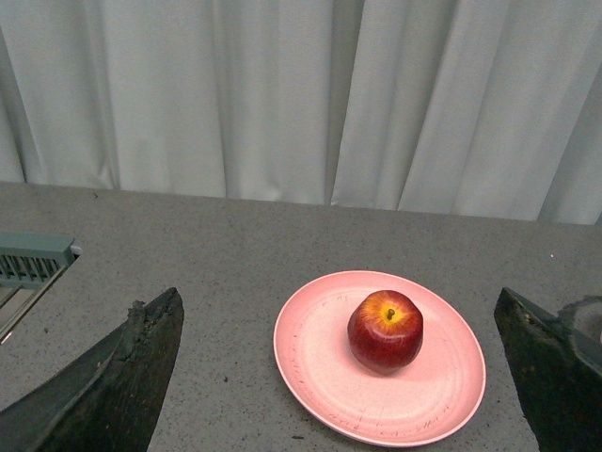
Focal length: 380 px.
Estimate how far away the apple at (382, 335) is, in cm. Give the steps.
True size ≈ 8.1 cm
Edge pixels: (358, 360), (414, 304)
Apparent size = √((414 - 358)² + (360 - 304)²) = 79 px
Depth = focal length × true size / apparent size = 380 × 8.1 / 79 = 39.0 cm
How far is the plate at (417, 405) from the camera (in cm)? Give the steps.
True size ≈ 22.3 cm
Edge pixels: (275, 324), (482, 393)
Apparent size = √((482 - 275)² + (393 - 324)²) = 218 px
Depth = focal length × true size / apparent size = 380 × 22.3 / 218 = 38.9 cm
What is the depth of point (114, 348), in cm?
7.3
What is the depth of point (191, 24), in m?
0.559
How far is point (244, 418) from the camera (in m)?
0.361
